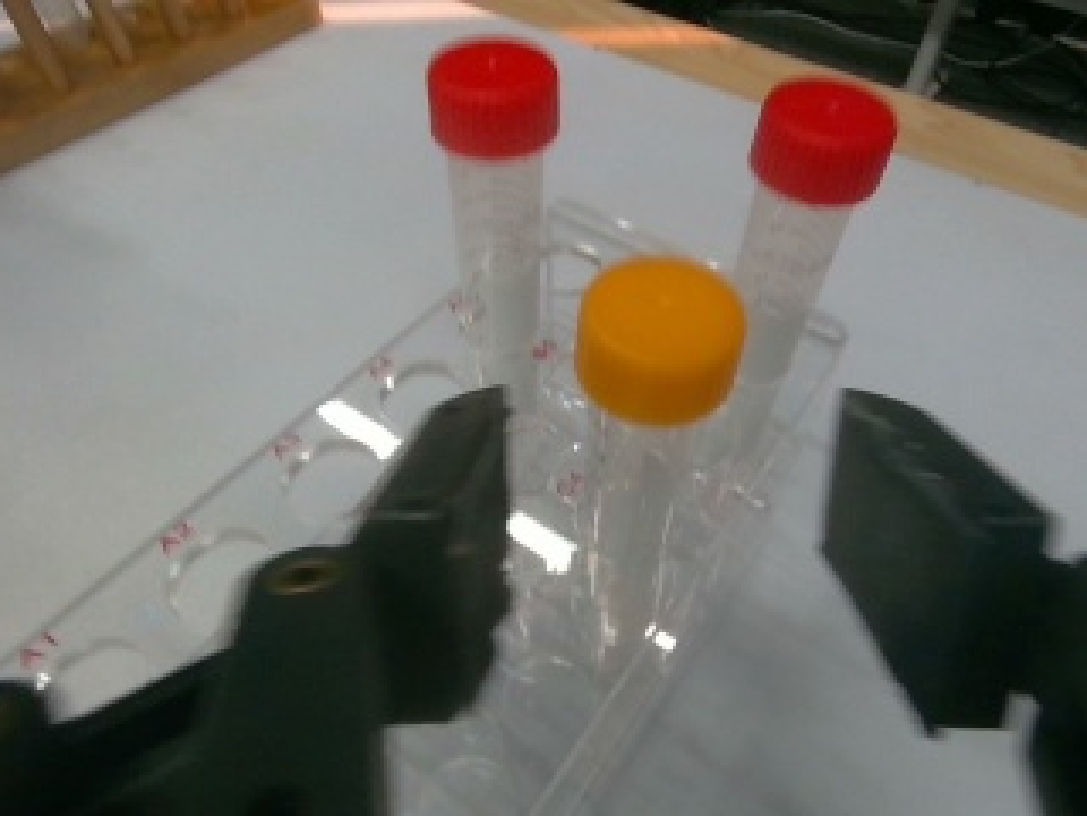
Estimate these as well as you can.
If you're looking at the orange cap @ (660,314) in the image and want to look at the red cap @ (490,76) next, which way do you shift your gaze, left or right?

Left

If the camera image were flipped horizontally, on which side of the red cap @ (490,76) would the orange cap @ (660,314) appear, right or left?

Left

